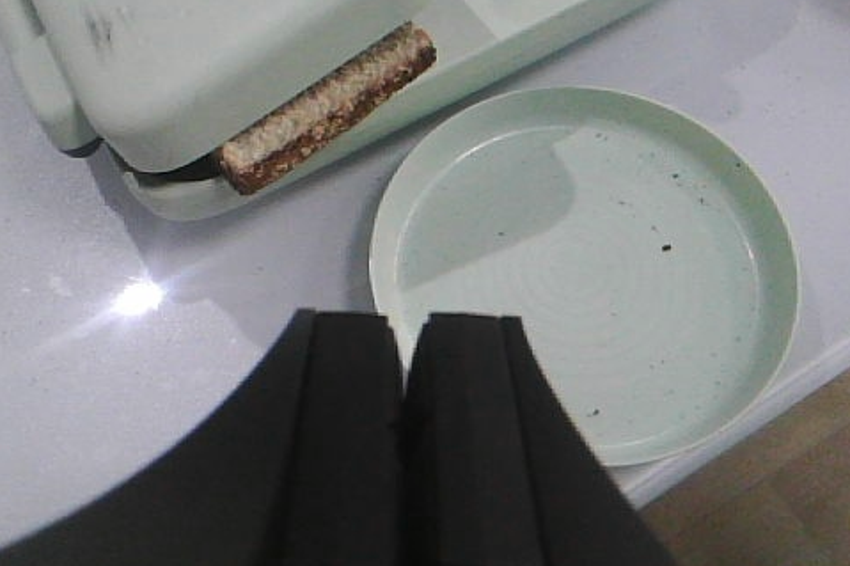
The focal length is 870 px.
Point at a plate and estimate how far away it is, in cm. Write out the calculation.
Position in the image: (588, 213)
Endpoints: (403, 161), (782, 362)
Span in pixels = √((782 − 403)² + (362 − 161)²) = 429 px
Physical span ≈ 18.4 cm
Depth = focal length × physical span / span in pixels = 870 × 18.4 / 429 = 37.3 cm
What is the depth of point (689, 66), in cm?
46.2
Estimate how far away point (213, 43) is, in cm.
33.9
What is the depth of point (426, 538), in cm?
7.6
